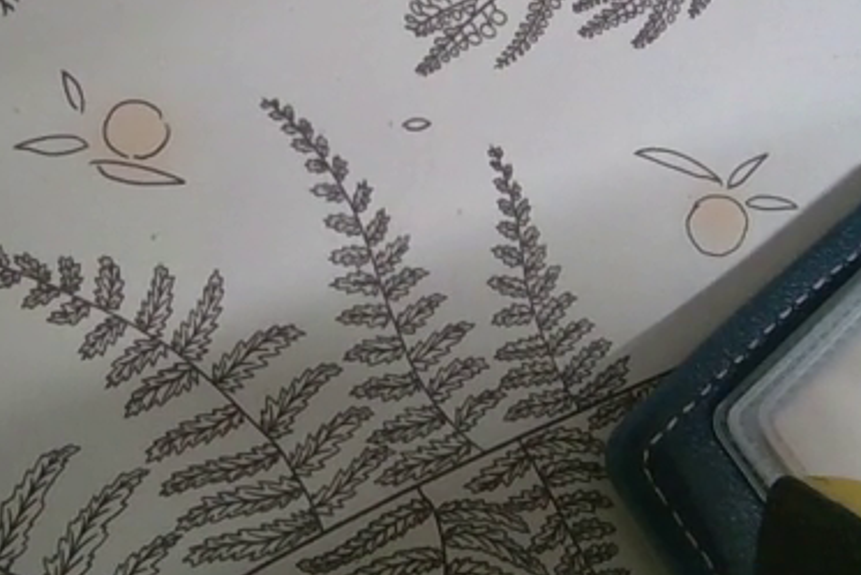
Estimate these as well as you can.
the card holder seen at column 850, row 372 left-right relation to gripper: right
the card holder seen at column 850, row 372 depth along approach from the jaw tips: 22 mm
